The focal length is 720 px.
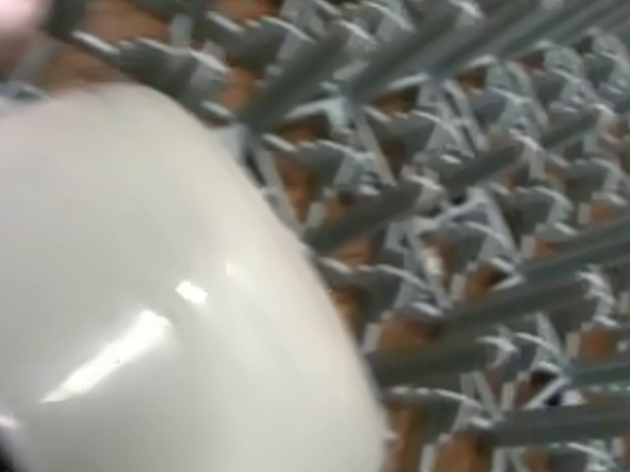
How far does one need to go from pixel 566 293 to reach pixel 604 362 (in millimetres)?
77

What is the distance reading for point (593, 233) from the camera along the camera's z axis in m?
0.337

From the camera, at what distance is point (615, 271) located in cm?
34.8

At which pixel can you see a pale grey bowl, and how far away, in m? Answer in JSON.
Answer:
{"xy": [138, 364], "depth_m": 0.097}

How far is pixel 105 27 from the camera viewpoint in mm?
272

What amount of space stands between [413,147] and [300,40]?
2.64 inches

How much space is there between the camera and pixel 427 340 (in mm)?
293

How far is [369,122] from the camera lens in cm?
31.0

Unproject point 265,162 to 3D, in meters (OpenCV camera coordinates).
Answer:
(-0.018, -0.028, 0.275)

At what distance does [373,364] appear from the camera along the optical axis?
0.898ft

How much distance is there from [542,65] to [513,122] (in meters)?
0.047

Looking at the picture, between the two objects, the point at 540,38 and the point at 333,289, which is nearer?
the point at 333,289

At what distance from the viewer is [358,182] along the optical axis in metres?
0.295

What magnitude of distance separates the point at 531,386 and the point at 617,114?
0.157 metres

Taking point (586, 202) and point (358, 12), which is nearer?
point (358, 12)

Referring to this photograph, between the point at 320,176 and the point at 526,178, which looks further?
the point at 526,178

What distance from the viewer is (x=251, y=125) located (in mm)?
266

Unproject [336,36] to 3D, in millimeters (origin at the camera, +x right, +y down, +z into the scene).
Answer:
(7, -61, 221)
